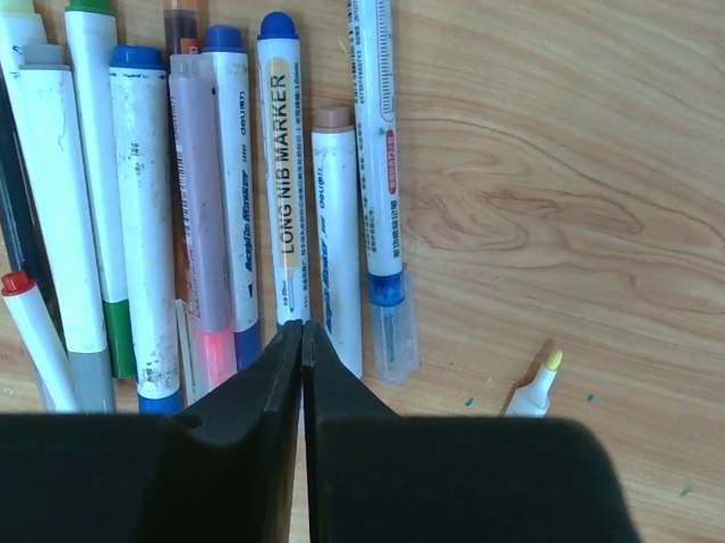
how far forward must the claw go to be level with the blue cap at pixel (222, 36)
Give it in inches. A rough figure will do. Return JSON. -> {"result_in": 2}
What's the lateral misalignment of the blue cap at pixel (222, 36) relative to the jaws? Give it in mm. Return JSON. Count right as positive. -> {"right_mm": -22}
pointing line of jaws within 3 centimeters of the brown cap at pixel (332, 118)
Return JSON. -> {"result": false}
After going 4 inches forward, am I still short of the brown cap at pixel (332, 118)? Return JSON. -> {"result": false}
